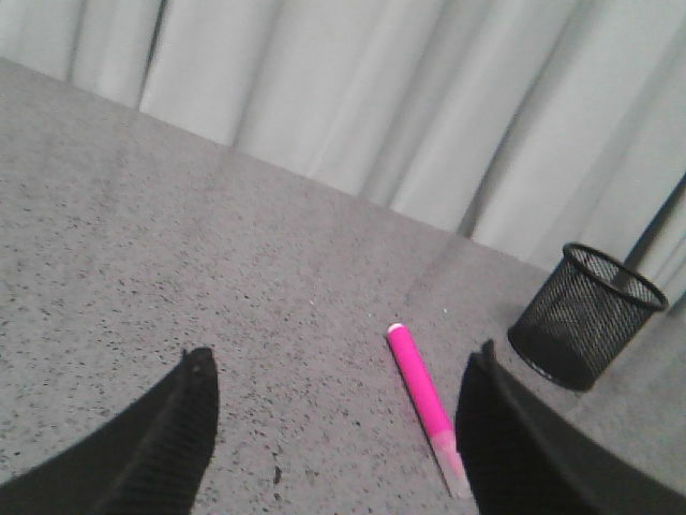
<question>Lateral offset, tool tip to the pen near (420, 394)? Use centimetres. Use a full sentence.</question>
<answer>Relative to the jaws, the side-to-side position of the pen near (420, 394) is 5.2 cm right.</answer>
<question>From the wrist camera view, how far is the bin near (584, 330) from the fingertips? Use centimetres. Use a full sentence.</question>
<answer>Distance from the claw tips to the bin near (584, 330) is estimated at 35.3 cm.</answer>
